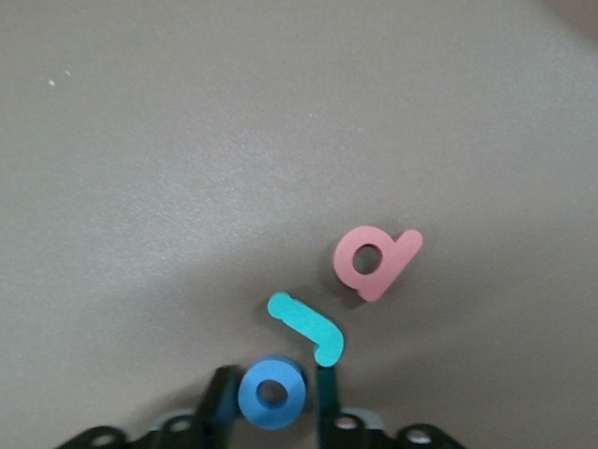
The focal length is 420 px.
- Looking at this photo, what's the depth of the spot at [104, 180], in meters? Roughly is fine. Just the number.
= 0.16
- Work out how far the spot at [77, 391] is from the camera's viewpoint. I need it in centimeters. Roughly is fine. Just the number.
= 15
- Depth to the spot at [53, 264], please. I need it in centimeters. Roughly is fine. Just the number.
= 16
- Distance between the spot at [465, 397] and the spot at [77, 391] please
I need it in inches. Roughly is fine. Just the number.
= 6
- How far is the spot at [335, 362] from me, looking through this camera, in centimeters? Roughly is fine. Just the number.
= 16
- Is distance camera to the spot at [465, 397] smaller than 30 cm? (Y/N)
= Y
